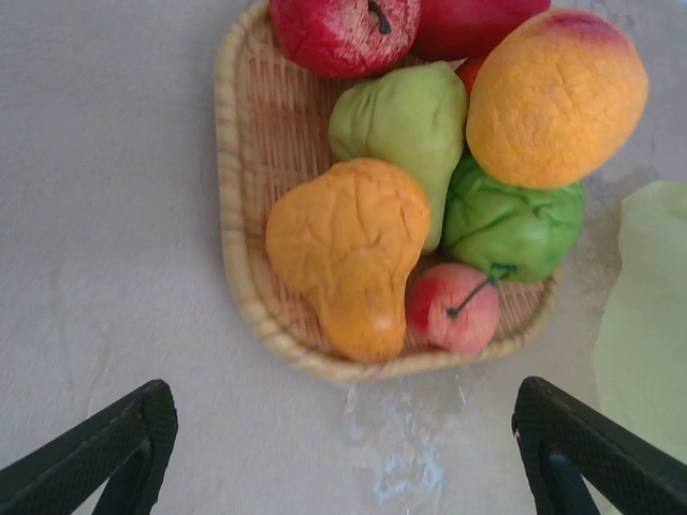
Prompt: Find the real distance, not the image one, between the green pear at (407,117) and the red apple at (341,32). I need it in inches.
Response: 1.7 inches

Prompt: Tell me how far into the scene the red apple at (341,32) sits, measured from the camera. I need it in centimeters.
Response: 17.0 centimeters

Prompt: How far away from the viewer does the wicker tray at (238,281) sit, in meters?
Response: 0.173 meters

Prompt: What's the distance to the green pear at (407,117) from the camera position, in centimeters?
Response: 17.5 centimeters

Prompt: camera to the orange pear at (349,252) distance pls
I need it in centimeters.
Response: 14.6 centimeters

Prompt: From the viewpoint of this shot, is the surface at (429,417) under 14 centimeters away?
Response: No

